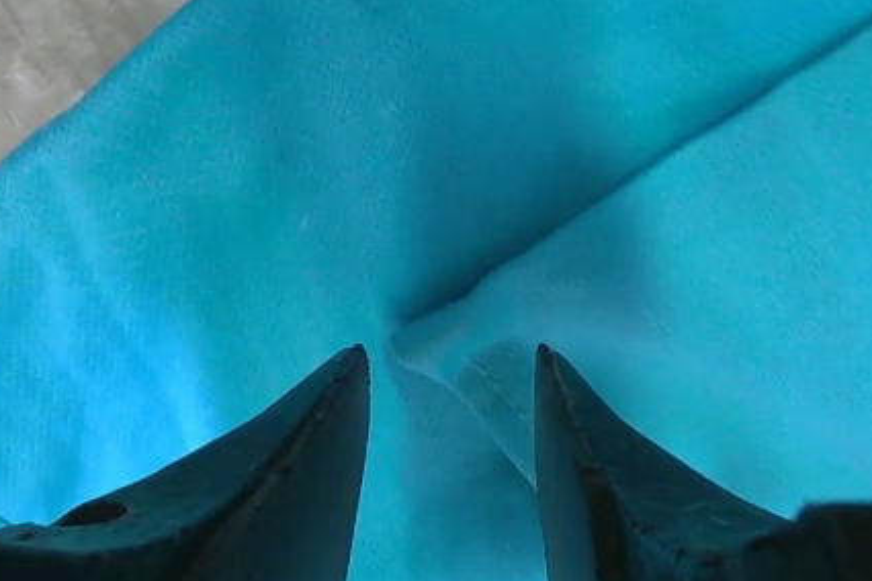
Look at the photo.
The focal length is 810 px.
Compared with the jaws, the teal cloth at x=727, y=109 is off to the right.
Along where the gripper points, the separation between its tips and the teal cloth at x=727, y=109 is 3.2 cm.
